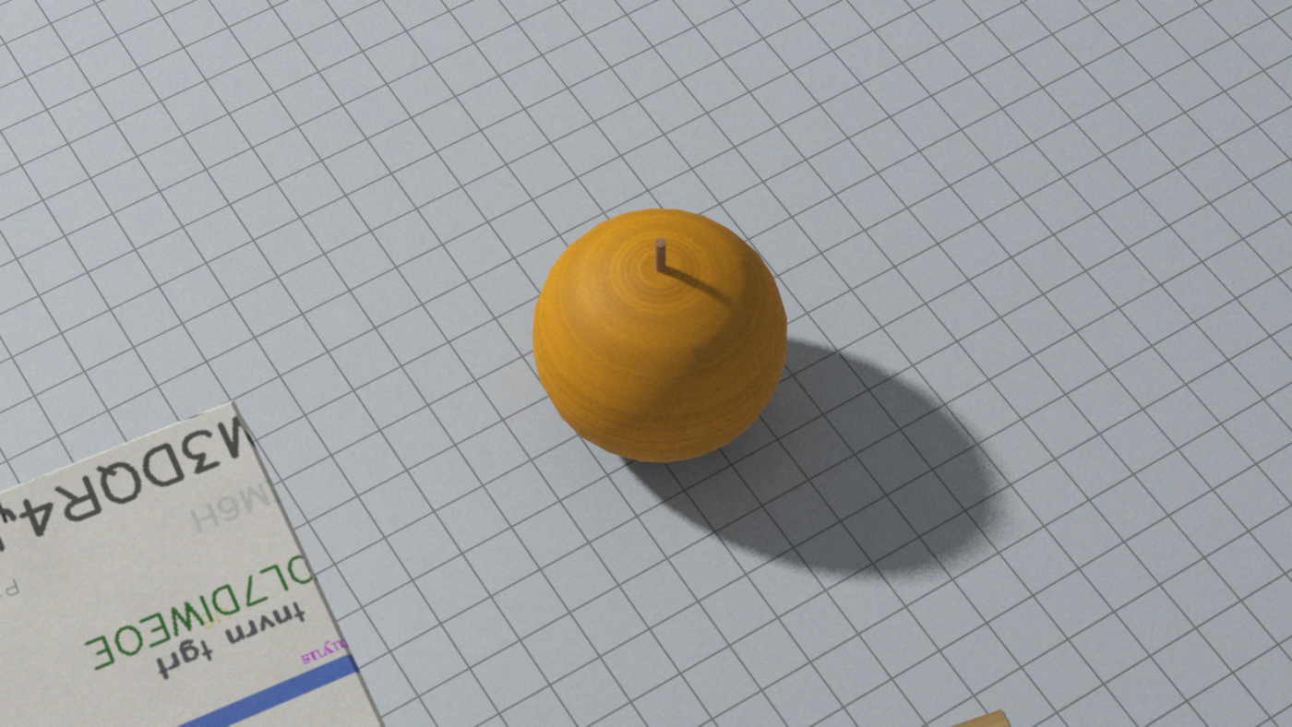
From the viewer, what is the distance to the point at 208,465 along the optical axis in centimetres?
40.6

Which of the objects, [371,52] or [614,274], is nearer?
[614,274]

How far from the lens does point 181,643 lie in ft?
1.273

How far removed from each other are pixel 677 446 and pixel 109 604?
218 mm

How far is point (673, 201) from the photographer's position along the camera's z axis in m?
0.662

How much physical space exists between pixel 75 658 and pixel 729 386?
226 millimetres

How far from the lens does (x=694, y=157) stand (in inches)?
26.38

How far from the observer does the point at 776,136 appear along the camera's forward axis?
2.211ft

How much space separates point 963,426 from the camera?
0.624 m

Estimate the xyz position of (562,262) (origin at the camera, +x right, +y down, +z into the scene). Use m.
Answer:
(-0.020, -0.024, 0.594)

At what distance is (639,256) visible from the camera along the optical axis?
0.583 meters

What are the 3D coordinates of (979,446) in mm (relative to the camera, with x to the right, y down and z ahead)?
(83, 21, 621)

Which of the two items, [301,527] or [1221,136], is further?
[1221,136]

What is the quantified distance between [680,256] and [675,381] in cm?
3.0

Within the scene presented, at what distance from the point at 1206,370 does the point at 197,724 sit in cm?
33.3

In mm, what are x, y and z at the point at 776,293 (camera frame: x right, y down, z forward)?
(31, -17, 596)

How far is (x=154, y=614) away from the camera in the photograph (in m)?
0.391

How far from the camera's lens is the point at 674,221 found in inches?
23.31

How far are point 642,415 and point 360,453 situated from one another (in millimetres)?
81

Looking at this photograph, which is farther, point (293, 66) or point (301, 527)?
point (293, 66)
